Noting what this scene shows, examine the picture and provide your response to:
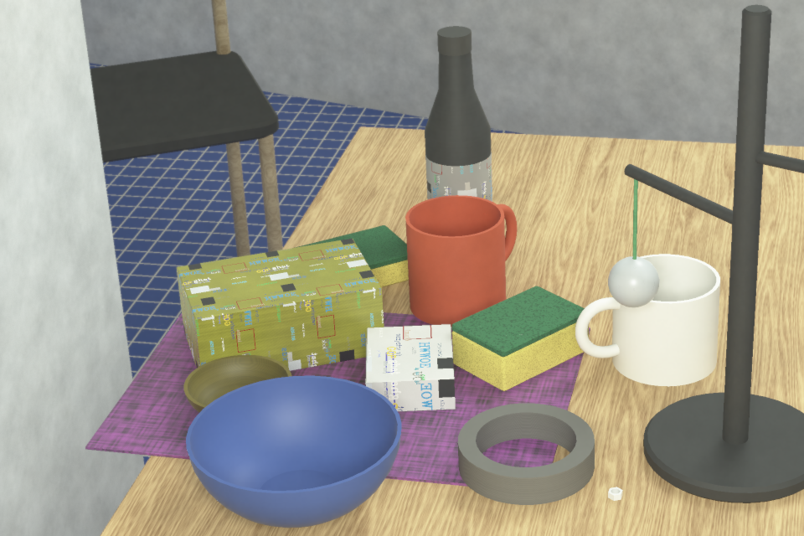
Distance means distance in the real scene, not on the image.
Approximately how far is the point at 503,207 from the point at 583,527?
392 millimetres

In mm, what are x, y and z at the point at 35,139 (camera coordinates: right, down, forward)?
(-398, -140, 1849)

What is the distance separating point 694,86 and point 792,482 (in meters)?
2.692

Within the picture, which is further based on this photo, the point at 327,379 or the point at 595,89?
the point at 595,89

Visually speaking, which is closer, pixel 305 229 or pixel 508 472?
pixel 508 472

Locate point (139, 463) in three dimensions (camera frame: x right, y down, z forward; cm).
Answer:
(-34.1, 25.4, 221.2)

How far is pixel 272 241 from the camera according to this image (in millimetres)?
3152

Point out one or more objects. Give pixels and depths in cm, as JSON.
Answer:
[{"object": "sponge", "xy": [517, 337], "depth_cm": 139.5}, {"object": "ball", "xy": [633, 281], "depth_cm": 130.9}]

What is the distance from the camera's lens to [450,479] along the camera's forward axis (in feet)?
4.223

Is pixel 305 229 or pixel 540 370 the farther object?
pixel 305 229

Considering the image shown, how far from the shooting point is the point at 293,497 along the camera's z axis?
1180 mm

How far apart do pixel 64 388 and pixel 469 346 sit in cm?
71.5

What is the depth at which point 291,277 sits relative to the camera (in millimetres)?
1452

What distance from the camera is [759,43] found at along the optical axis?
3.753ft

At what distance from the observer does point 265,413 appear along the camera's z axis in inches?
51.81

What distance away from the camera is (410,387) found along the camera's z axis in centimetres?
136.5

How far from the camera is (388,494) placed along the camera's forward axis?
127.7cm

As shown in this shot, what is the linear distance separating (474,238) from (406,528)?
1.030 feet
